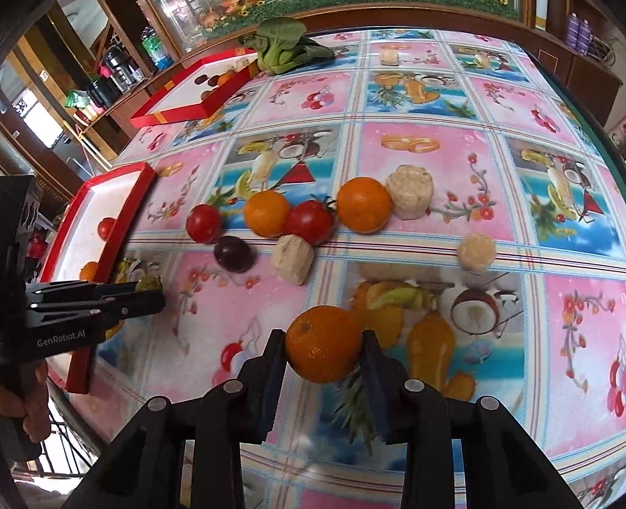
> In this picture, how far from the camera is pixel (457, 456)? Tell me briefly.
About 9.3 cm from the camera.
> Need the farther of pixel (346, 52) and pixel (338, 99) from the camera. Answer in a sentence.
It would be pixel (346, 52).
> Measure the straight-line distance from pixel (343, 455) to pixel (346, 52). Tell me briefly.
Looks like 52.0 cm.
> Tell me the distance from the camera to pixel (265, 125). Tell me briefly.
27.4 cm, roughly.
